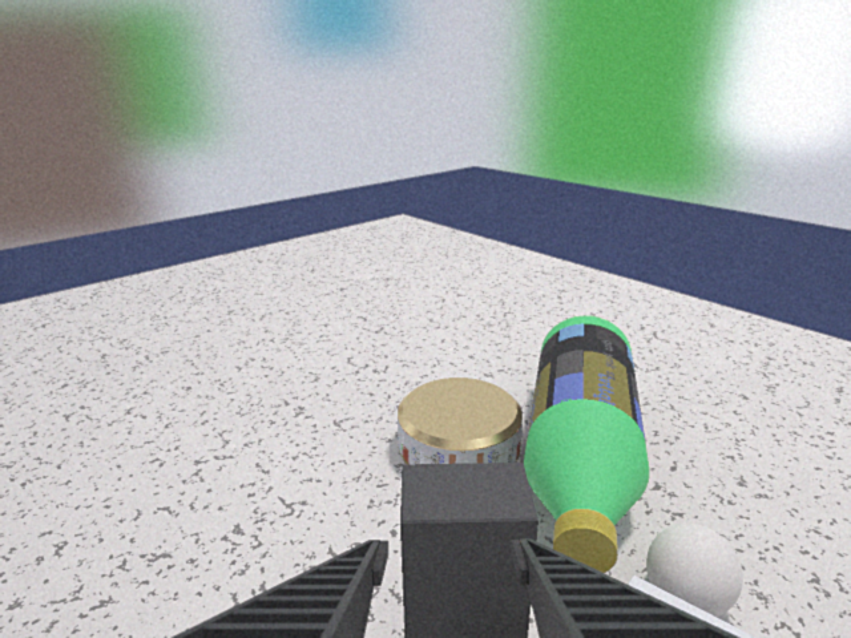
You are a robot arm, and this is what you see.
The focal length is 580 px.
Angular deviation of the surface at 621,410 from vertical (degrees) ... 59°
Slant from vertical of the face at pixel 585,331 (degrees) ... 85°
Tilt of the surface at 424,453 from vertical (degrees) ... 0°
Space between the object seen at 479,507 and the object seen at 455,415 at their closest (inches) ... 3.9 inches
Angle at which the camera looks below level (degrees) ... 24°
